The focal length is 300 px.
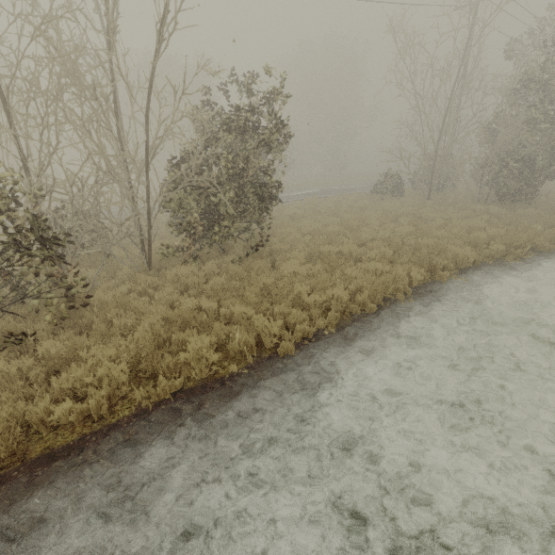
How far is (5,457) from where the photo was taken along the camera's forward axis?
3.88 m

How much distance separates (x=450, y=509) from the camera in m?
3.31

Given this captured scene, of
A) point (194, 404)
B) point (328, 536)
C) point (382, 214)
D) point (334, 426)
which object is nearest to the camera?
point (328, 536)

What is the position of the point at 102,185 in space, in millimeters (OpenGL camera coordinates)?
(-4718, 2501, -8202)

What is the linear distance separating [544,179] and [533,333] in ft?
46.8

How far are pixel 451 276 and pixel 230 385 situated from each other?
22.8ft

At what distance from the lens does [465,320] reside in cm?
652

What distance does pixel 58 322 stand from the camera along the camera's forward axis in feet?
22.1

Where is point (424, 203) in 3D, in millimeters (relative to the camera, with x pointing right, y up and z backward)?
(8854, 4485, -17842)

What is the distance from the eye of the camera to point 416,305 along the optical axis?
712cm

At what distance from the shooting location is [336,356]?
18.1ft

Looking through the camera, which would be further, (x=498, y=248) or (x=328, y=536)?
(x=498, y=248)

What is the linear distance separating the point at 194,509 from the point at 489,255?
10466 millimetres

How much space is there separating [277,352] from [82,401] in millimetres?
3149

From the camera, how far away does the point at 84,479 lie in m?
3.64

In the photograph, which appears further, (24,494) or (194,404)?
(194,404)

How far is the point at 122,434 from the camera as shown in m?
4.14

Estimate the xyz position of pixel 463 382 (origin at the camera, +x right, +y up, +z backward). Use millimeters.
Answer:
(3071, -1722, -4943)

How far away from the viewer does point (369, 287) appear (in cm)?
731

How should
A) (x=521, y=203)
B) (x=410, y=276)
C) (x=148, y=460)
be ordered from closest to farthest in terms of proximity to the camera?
(x=148, y=460) < (x=410, y=276) < (x=521, y=203)

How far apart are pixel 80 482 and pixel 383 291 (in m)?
6.62

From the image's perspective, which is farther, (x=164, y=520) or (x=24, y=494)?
(x=24, y=494)

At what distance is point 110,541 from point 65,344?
348 centimetres
